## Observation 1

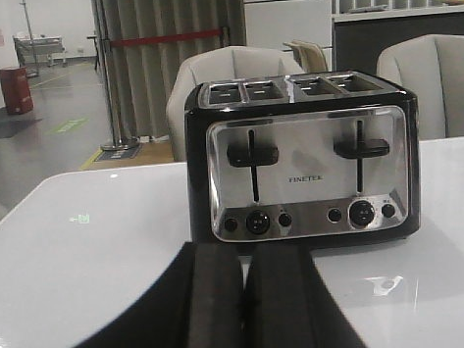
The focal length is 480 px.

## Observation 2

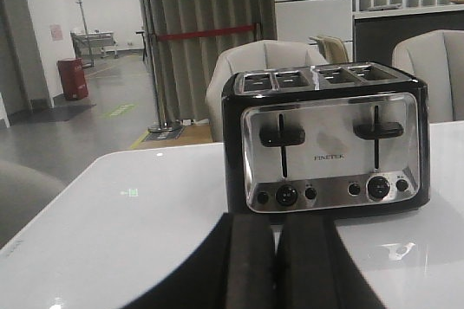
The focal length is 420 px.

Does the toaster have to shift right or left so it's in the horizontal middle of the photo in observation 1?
left

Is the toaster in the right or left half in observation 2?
right

